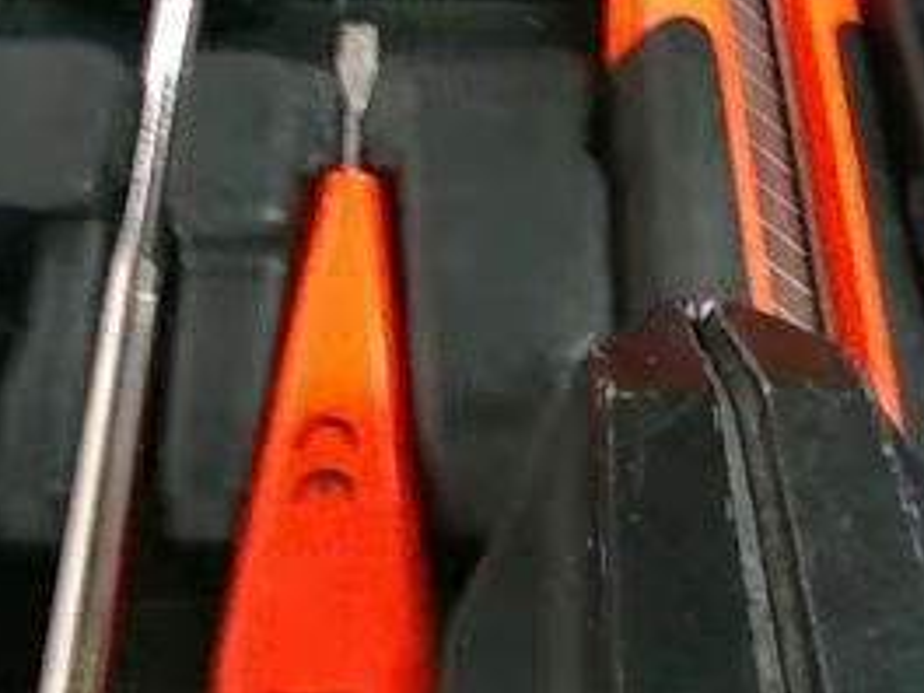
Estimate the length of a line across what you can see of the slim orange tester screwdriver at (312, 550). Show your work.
Real span ~ 1.6 cm
Opposite edges: (238, 544), (430, 561)
Span in pixels = sqrt((430 - 238)**2 + (561 - 544)**2) = 193 px
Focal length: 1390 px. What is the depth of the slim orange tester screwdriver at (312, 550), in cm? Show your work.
Depth = focal length * real span / span in pixels = 1390 * 1.6 / 193 = 11.5 cm
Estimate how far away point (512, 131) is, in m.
0.135
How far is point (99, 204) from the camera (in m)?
0.129
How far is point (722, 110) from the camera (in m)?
0.135
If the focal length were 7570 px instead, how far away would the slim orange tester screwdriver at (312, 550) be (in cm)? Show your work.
Depth = focal length * real span / span in pixels = 7570 * 1.6 / 193 = 62.8 cm
